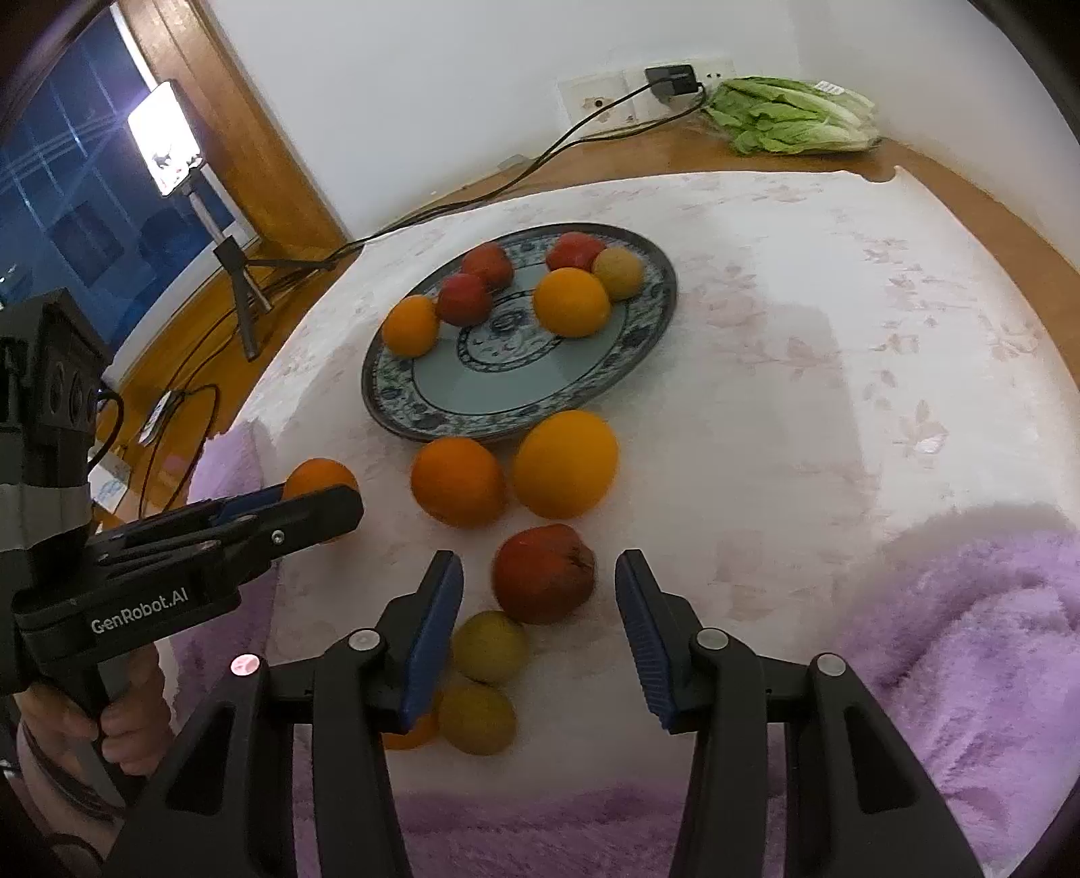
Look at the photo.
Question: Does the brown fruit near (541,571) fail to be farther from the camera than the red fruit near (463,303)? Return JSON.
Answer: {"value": "yes"}

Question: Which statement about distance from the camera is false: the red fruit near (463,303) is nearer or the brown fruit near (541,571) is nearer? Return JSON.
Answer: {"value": "the red fruit is nearer"}

